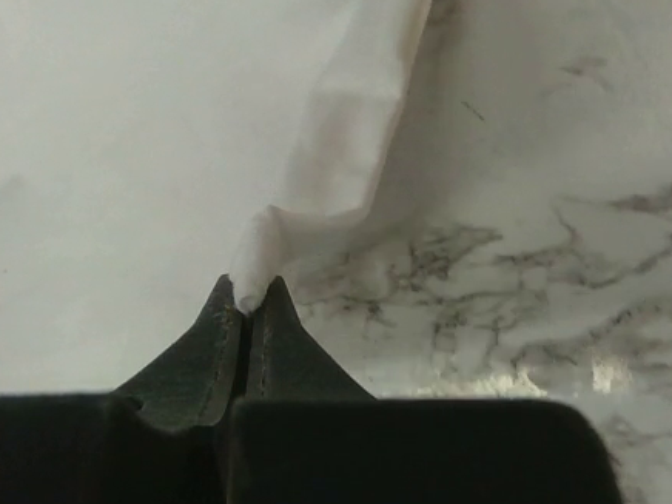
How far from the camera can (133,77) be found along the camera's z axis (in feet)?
1.061

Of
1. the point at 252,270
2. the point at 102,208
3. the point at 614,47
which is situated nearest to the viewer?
the point at 252,270

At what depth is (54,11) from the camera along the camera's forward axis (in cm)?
34.9

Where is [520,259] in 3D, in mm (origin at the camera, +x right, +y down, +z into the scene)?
(70, 3, 239)

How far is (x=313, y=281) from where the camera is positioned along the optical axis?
0.957 feet

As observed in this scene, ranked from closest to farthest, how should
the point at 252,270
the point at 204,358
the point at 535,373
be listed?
the point at 204,358, the point at 252,270, the point at 535,373

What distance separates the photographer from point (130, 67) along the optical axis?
0.323 metres

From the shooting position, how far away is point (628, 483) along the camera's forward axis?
0.233 m

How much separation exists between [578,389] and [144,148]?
0.241 meters

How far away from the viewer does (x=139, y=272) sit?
0.329 meters

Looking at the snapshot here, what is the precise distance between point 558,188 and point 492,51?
57 millimetres

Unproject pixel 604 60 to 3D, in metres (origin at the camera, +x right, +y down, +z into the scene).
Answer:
(0.092, -0.066, 0.212)

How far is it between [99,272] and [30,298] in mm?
58

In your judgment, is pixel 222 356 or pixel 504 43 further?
pixel 504 43

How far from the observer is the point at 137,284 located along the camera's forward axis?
32.9 cm

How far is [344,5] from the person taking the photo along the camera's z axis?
0.811 feet

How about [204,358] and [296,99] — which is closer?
[204,358]

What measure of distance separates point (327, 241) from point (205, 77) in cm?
10.5

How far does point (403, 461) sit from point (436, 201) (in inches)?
8.85

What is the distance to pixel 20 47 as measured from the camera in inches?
14.52

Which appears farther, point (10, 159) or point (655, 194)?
point (10, 159)

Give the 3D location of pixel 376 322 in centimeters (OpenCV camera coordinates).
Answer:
(1.8, 3.1, 27.7)

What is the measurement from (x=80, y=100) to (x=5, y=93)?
0.077 metres
